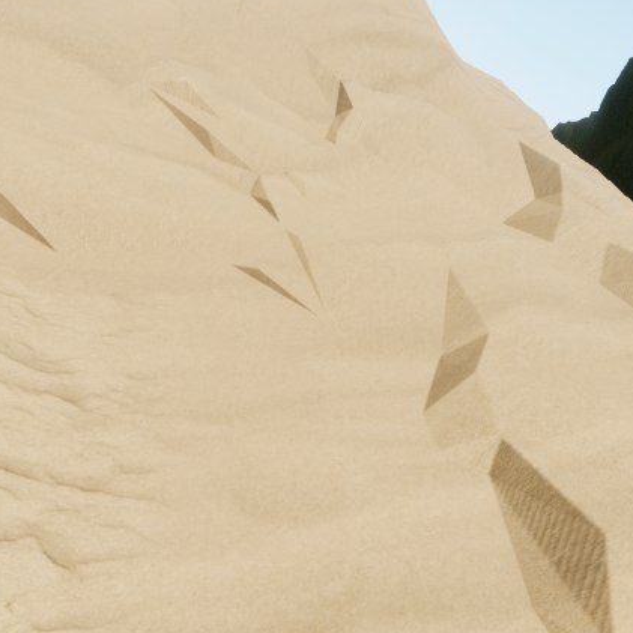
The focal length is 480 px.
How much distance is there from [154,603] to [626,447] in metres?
2.21

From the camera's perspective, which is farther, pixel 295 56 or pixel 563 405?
pixel 295 56

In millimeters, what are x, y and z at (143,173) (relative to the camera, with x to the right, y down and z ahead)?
(-1384, -1162, 4059)

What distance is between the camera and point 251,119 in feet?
14.9

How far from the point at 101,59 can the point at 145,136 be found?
0.97 m

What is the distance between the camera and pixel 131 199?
12.7 feet

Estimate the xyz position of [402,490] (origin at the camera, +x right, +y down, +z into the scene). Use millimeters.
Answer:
(453, 903, 2451)

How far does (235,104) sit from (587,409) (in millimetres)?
3904

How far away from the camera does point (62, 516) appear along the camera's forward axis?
7.85 ft

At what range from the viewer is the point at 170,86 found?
449 cm

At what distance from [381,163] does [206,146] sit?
161cm

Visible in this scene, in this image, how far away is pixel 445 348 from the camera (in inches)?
131

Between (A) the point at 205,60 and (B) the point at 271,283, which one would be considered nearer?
(B) the point at 271,283

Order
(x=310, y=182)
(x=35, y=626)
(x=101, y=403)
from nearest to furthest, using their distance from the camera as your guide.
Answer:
(x=35, y=626), (x=101, y=403), (x=310, y=182)

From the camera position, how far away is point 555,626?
70.7 inches

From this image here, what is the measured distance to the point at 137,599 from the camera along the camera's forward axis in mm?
2136

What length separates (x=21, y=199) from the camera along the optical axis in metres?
3.61

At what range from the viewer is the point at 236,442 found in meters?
2.84

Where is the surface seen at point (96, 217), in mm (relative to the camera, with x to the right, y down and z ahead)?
(-1626, -744, 3771)

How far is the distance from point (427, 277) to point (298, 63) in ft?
10.2

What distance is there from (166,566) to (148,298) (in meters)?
1.90

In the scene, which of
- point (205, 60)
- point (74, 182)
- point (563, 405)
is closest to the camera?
point (563, 405)

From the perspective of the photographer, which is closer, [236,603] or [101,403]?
[236,603]
